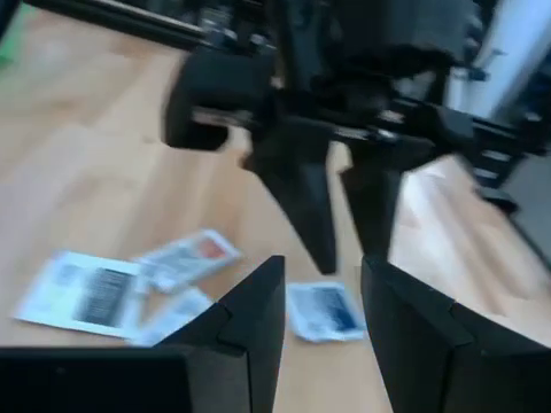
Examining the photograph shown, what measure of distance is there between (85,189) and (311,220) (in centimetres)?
18.5

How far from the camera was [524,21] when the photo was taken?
3.324m

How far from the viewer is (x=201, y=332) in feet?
0.207

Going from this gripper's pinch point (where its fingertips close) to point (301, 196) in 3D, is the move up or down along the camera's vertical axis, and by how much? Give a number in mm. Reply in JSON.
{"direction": "up", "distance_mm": 25}

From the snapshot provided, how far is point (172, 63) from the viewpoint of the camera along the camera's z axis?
551 mm

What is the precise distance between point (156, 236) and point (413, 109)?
7.44 inches

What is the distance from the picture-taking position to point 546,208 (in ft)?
8.251

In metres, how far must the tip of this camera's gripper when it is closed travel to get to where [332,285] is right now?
0.167

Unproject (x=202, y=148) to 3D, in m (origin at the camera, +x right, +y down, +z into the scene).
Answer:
(-0.042, -0.033, 0.216)

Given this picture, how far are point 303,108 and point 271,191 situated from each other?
4.7 centimetres

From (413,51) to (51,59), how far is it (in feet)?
1.460

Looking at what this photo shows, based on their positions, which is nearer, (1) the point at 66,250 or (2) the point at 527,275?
(1) the point at 66,250

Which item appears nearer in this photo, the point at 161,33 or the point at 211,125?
the point at 211,125

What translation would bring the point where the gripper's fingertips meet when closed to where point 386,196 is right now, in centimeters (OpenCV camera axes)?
(4.8, -2.6, 9.9)

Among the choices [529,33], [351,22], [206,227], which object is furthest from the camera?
[529,33]

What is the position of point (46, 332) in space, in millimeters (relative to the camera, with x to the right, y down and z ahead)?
(-114, 63, 188)

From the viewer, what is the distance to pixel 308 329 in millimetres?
231

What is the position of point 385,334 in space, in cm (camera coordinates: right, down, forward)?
(2.6, 3.0, 8.5)

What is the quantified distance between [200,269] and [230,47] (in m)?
0.481

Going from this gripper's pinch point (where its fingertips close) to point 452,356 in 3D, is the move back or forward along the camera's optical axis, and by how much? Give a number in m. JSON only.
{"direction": "back", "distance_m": 0.052}

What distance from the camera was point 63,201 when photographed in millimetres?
265

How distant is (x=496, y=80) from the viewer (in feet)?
11.599

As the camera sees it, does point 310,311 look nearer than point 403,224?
Yes

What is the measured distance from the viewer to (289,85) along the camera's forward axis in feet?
0.629

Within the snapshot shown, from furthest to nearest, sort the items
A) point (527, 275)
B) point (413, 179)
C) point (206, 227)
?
point (413, 179) → point (527, 275) → point (206, 227)

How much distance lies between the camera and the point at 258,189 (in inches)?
13.57

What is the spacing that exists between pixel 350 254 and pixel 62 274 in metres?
0.205
